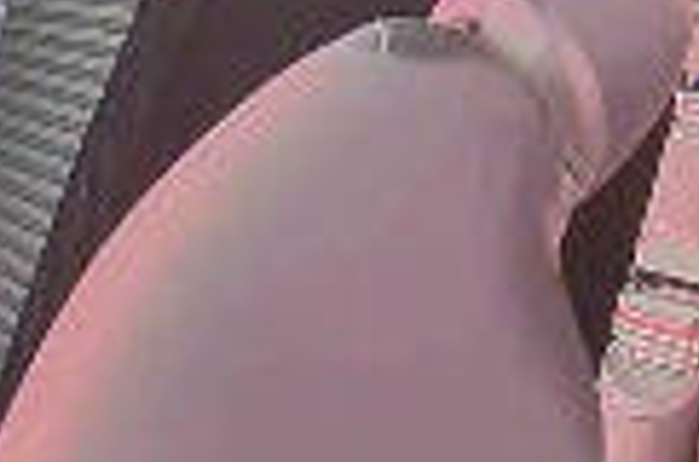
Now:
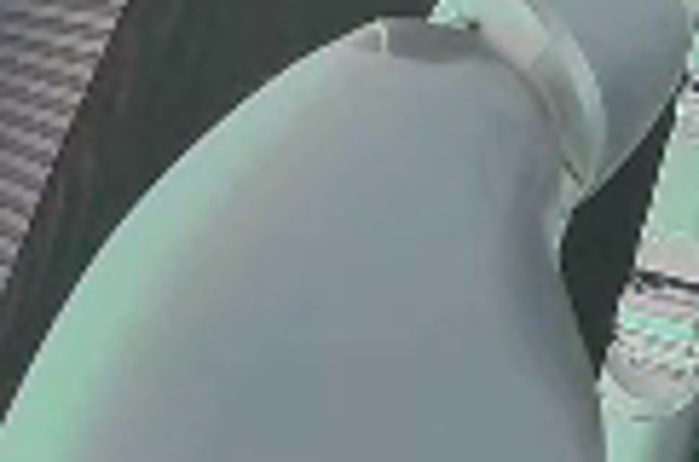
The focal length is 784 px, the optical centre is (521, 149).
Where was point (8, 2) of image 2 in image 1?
out of view
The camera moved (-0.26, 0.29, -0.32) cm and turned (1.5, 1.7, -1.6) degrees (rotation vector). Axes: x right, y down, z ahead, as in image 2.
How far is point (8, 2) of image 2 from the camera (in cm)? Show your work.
Match in image 1: out of view, so can't triangulate
Depth by eye: about 121.4 cm
